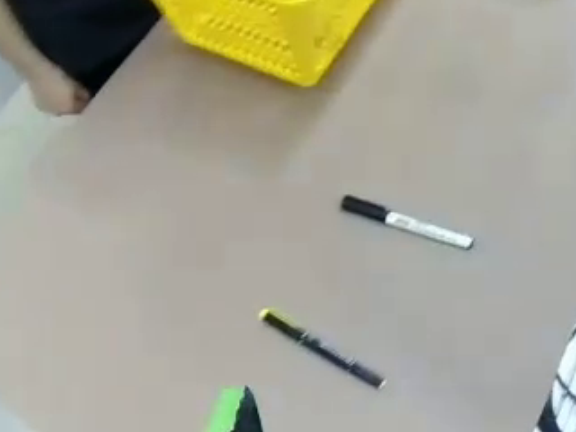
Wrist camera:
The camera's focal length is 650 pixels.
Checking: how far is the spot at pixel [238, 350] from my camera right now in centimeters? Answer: 61.2
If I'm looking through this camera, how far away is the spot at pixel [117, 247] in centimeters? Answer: 67.8
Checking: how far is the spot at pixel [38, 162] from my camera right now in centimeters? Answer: 185.4
